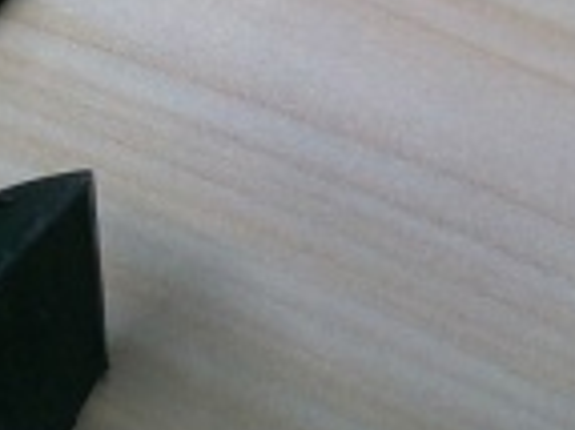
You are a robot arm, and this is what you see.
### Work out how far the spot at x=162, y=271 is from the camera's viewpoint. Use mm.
110

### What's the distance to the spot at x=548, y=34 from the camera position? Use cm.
11.9

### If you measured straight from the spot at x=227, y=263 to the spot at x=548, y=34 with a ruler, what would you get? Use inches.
2.2

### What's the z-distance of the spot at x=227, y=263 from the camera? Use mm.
109

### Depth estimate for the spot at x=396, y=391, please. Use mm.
101

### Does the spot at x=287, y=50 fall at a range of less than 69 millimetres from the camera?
no

